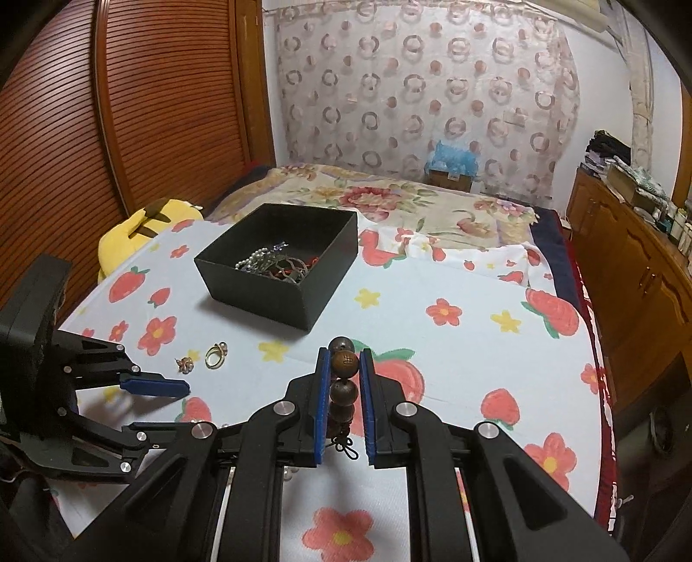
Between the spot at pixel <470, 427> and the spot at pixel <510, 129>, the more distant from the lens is the spot at pixel <510, 129>.
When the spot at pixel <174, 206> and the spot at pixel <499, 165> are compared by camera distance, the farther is the spot at pixel <499, 165>.
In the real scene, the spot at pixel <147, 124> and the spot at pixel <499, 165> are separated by 2.1 metres, point to point.
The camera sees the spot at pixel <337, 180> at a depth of 1.3 metres.
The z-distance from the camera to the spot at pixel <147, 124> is 0.6 metres.
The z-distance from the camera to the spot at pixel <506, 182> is 1.6 metres.
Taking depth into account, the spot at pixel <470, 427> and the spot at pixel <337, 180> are 1.3 metres apart.
